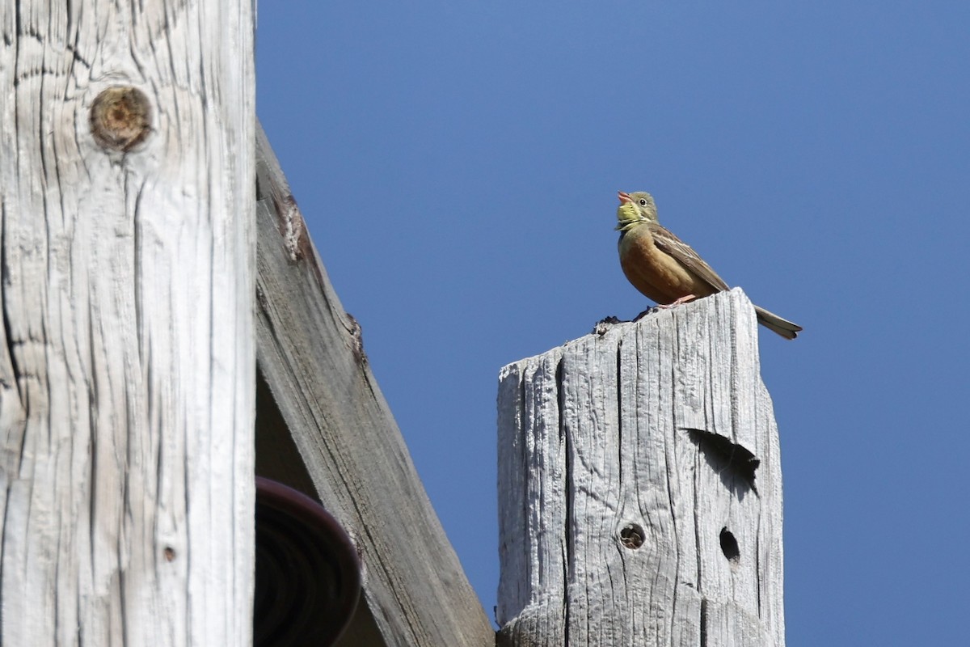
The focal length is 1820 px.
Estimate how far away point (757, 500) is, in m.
0.679
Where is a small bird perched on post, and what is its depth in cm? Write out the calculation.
Pixel: (670, 263)
Opposite edges: (616, 217), (792, 339)
Size in the image = √((792 - 616)² + (339 - 217)²) = 214 px
True size ≈ 14.3 cm
Depth = focal length × true size / size in the image = 1820 × 14.3 / 214 = 121.6 cm
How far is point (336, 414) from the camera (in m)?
0.641
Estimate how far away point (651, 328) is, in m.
0.686
